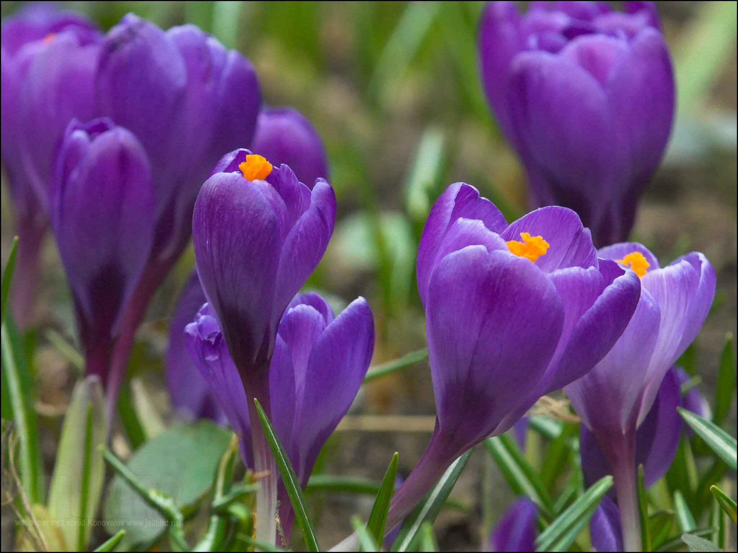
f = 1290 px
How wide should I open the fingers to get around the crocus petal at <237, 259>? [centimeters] Roughly 2.2 cm.
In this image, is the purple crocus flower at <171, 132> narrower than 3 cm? No.
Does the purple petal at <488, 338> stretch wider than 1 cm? Yes.
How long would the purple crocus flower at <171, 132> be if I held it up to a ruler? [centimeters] Roughly 11.3 cm.
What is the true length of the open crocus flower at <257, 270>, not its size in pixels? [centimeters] Roughly 8.7 cm.
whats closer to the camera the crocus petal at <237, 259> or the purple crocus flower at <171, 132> The crocus petal.
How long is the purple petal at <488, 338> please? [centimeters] Roughly 4.2 cm.
